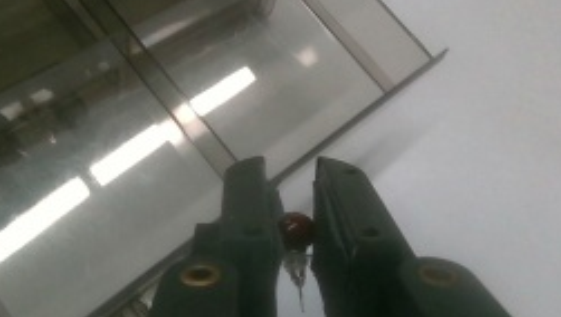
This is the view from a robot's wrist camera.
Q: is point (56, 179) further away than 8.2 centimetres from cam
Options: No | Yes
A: Yes
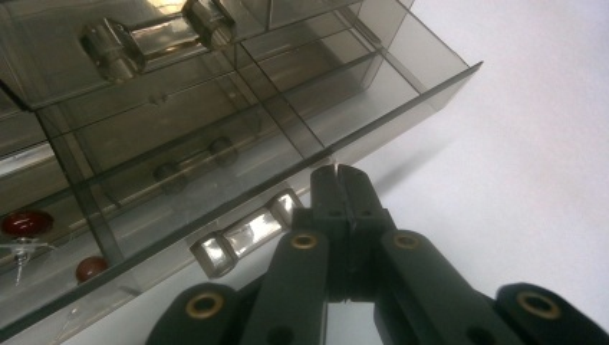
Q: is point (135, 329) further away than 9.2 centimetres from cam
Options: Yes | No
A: Yes
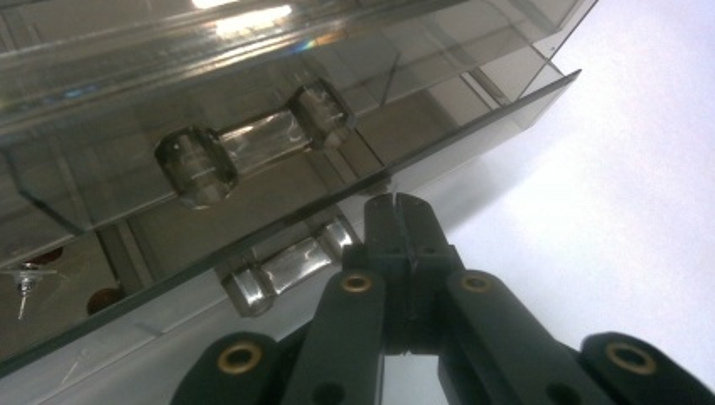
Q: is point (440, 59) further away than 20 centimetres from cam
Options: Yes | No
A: No
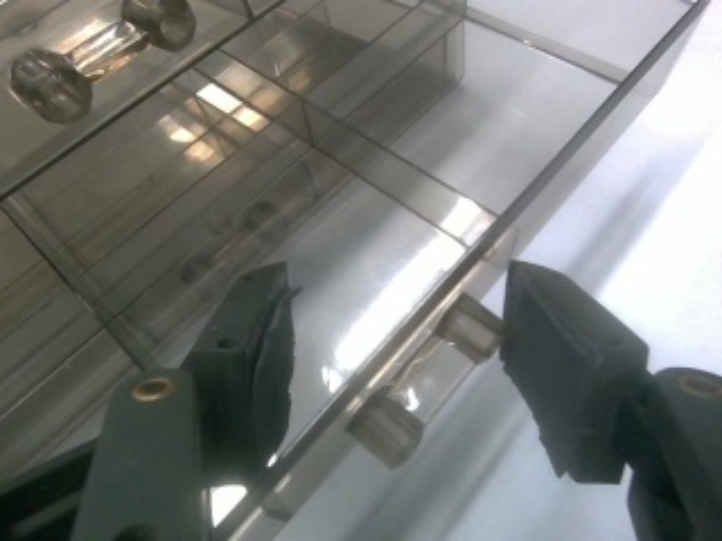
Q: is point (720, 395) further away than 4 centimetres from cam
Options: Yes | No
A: Yes
